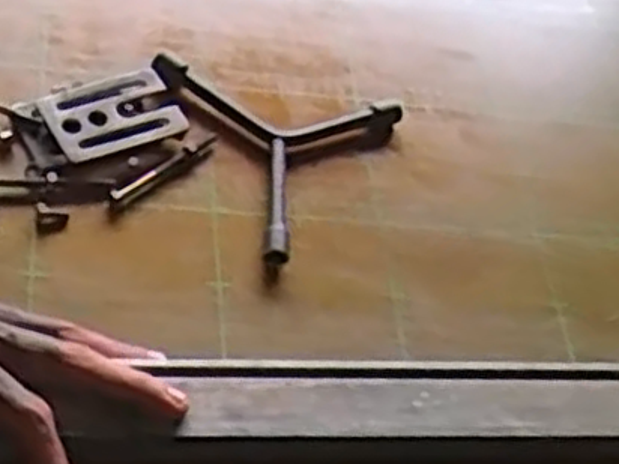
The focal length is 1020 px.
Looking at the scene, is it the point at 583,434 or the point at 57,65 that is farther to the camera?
the point at 57,65

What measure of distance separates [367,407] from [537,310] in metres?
0.162

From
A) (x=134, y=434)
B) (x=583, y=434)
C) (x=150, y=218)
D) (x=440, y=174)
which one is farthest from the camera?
(x=440, y=174)

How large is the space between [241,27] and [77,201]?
0.624 feet

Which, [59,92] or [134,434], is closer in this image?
[134,434]

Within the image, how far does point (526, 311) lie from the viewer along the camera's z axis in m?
0.608

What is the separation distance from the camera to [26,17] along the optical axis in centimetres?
63.9

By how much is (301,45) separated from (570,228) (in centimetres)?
21.1

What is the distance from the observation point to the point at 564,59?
0.754 meters

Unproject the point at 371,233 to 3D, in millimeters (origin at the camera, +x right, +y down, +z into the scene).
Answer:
(37, 1, 615)

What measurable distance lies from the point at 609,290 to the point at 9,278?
1.145 feet

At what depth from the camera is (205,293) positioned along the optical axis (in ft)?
1.826

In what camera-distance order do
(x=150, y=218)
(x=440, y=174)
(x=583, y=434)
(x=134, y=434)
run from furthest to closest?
(x=440, y=174) → (x=150, y=218) → (x=583, y=434) → (x=134, y=434)

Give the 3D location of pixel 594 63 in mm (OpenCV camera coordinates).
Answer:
(205, -122, 760)

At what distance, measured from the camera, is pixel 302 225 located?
1.987 ft

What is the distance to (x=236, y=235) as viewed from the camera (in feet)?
1.914

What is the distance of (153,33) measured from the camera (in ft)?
2.168

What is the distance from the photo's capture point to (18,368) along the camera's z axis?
44.7 centimetres

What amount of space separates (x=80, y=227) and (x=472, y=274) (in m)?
0.232

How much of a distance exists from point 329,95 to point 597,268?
0.646 feet

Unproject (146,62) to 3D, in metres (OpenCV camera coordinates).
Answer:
(-0.101, -0.105, 0.624)

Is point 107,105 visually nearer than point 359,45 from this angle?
Yes

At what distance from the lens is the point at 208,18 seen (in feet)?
2.237
